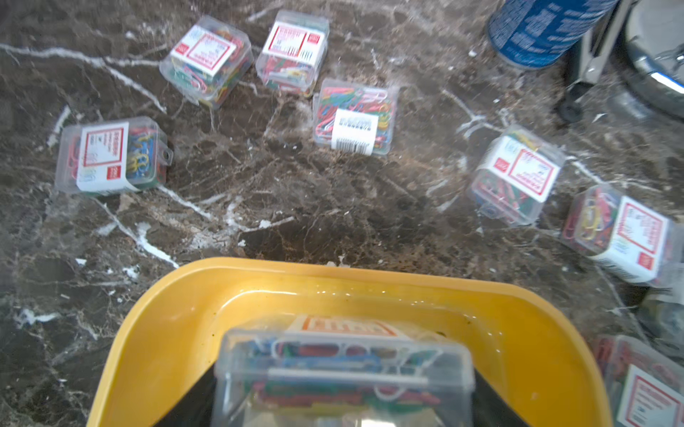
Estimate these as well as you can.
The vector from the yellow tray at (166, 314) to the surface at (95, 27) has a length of 29.9 centimetres.
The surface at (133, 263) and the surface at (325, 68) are 23.5 centimetres apart.
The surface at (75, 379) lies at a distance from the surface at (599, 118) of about 49.2 centimetres.
